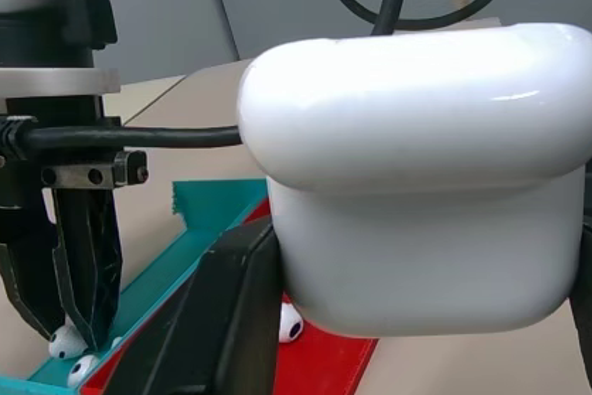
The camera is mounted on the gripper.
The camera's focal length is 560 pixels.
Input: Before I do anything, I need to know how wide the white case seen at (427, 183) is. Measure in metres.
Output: about 0.047 metres
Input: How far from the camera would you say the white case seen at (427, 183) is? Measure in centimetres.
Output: about 7.4 centimetres
